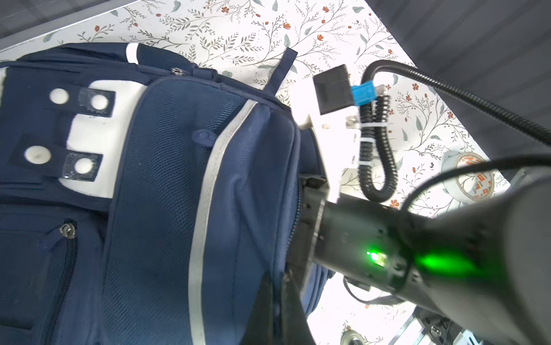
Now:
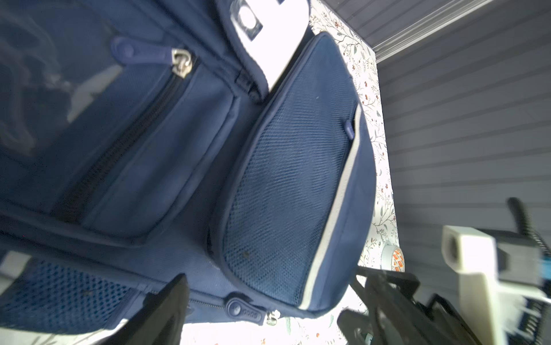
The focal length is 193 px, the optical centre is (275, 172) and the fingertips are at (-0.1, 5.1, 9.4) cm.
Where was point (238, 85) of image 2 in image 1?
[96, 219]
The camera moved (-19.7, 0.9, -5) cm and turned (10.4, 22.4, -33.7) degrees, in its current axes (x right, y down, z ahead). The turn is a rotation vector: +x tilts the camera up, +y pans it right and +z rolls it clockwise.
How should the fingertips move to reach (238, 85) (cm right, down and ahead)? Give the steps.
Same point in image 1: (96, 219)
Lens distortion: small
Without the rotation = (96, 219) rotated by (-10.4, -22.4, 33.7) degrees = (-151, 77)
Disparity in x = -151 − 238 = -389 px
Pixels from centre = -151 − 275 = -426 px
Depth = (focal length × move right − pixels from centre × move ahead) ÷ disparity = (193 × (-19.7) − (-426) × (-5)) ÷ (-389) = (-3802.1 − 2130) ÷ (-389) = -5932.1 ÷ (-389) = 15.2 cm
Right of the camera ≈ -2.9 cm
Down from the camera ≈ -6.4 cm
From the fingertips = (right, down, depth) − fingertips = (-2.9, -6.4, 15.2) − (-0.1, 5.1, 9.4) = (-2.8, -11.5, 5.8) cm
If I closed now, would that point be between the fingertips? no
